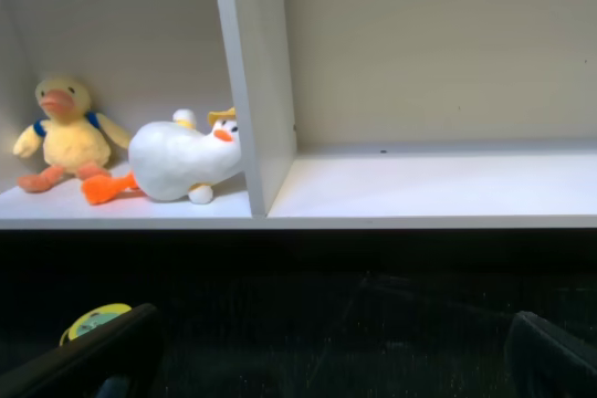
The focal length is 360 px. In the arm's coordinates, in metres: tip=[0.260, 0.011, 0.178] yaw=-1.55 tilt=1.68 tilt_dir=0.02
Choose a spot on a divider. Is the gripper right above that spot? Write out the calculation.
Divider: pixel (254, 105)
Where the gripper would land: below the picture
Offset right in the picture ≈ -0.090 m
Offset up in the picture ≈ 0.242 m
Picture right, in the arm's axes = (cos(yaw), sin(yaw)) = (cos(-1.55), sin(-1.55)) = (0.021, -1.000)
Picture up, in the arm's axes = (-sin(yaw), cos(yaw)) = (1.000, 0.021)
Move = offset right × picture right + offset up × picture up = -0.090 × (0.021, -1.000) + 0.242 × (1.000, 0.021) = (0.240, 0.095) m
Goal = tip + move = (0.260, 0.011) + (0.240, 0.095) = (0.500, 0.106) m
Distance to move = √(0.240² + 0.095²) = 0.258 m
Lined up (within 0.02 m)? 0.258 ≥ 0.02, so no
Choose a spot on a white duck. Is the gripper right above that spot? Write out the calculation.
White duck: pixel (184, 160)
Where the gripper would land: below the picture
Offset right in the picture ≈ -0.171 m
Offset up in the picture ≈ 0.245 m
Picture right, in the arm's axes = (cos(yaw), sin(yaw)) = (cos(-1.55), sin(-1.55)) = (0.021, -1.000)
Picture up, in the arm's axes = (-sin(yaw), cos(yaw)) = (1.000, 0.021)
Move = offset right × picture right + offset up × picture up = -0.171 × (0.021, -1.000) + 0.245 × (1.000, 0.021) = (0.241, 0.176) m
Goal = tip + move = (0.260, 0.011) + (0.241, 0.176) = (0.501, 0.187) m
Distance to move = √(0.241² + 0.176²) = 0.298 m
Lined up (within 0.02 m)? 0.298 ≥ 0.02, so no
